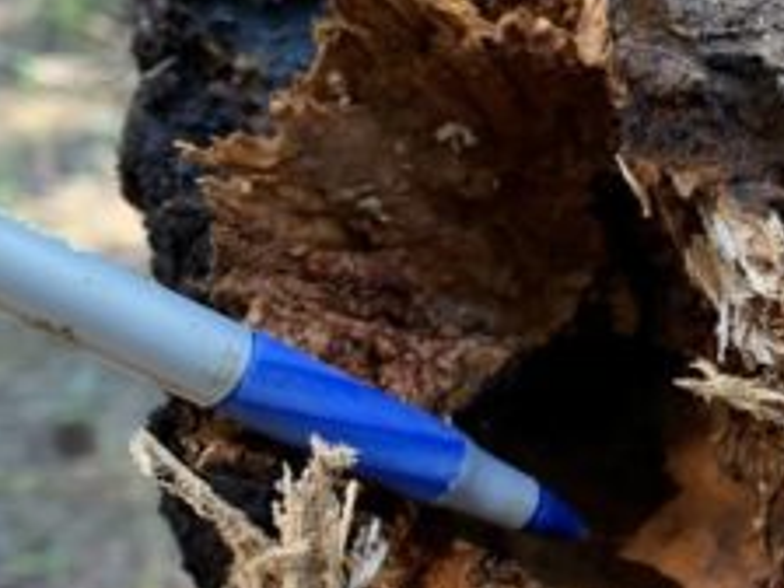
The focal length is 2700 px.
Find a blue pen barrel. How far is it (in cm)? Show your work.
Location: (390, 439)
Edges: (246, 372), (582, 533)
Span in the image = sqrt((582 - 246)^2 + (533 - 372)^2) = 373 px
Real span ≈ 3.6 cm
Distance from the camera = focal length * real span / span in the image = 2700 * 3.6 / 373 = 26.1 cm
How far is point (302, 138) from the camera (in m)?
0.273
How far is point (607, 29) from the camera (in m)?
0.262
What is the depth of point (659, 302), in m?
0.286
